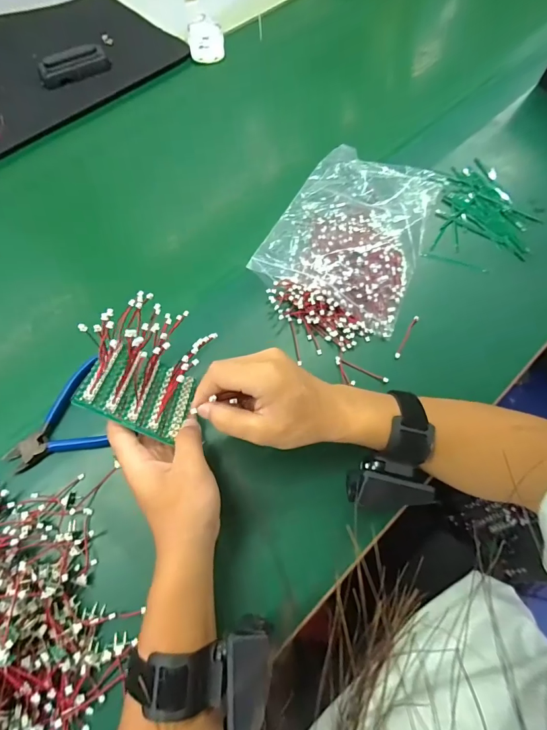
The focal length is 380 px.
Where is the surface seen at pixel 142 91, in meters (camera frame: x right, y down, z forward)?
(-0.205, -0.427, 0.587)

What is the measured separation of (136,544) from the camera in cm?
33.6

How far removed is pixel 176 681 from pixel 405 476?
0.216m

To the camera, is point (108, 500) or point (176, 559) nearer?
point (176, 559)

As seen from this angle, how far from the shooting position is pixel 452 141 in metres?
0.527

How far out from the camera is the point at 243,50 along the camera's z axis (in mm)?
649

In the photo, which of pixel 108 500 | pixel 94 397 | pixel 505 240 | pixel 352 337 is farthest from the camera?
pixel 505 240

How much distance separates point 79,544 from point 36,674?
0.087 metres

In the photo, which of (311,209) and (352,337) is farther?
(311,209)

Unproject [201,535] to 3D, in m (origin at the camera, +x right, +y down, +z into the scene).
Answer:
(-0.052, 0.122, 0.270)

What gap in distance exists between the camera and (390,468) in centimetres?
31.3

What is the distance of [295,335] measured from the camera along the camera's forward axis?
40.6 centimetres

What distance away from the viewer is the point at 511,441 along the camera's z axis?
1.143 ft

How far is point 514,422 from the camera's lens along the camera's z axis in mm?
349

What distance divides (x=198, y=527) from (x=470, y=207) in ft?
1.580

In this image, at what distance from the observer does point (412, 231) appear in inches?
17.98

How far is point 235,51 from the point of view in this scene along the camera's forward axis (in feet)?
2.112

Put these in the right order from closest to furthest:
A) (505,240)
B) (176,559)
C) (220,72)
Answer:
(176,559) → (505,240) → (220,72)

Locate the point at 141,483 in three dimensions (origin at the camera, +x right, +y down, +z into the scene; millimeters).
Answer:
(-97, 87, 276)

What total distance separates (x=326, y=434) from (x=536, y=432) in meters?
0.200

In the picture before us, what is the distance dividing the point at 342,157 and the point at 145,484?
463mm

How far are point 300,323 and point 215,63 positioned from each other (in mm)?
523

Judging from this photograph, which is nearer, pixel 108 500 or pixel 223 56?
pixel 108 500
